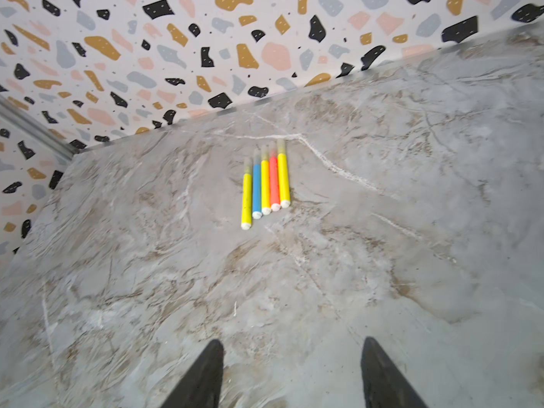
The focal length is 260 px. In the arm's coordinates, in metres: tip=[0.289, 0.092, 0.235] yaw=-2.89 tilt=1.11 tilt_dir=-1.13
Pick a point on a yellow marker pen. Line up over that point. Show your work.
Yellow marker pen: pixel (280, 141)
Where the gripper would land: (364, 380)
Gap right in the image: about -0.089 m
Gap up in the image: about 0.341 m
Image right, in the arm's axes = (cos(yaw), sin(yaw)) = (cos(-2.89), sin(-2.89)) = (-0.969, -0.249)
Image up, in the arm's axes = (-sin(yaw), cos(yaw)) = (0.249, -0.969)
Move = gap right * image right + gap up * image up = -0.089 * (-0.969, -0.249) + 0.341 * (0.249, -0.969) = (0.171, -0.308) m
New position = tip + move = (0.289, 0.092) + (0.171, -0.308) = (0.460, -0.216) m
Length of the move = sqrt(0.171^2 + (-0.308)^2) = 0.352 m
Lined up before moving (within 0.02 m)? 0.352 >= 0.02, so no
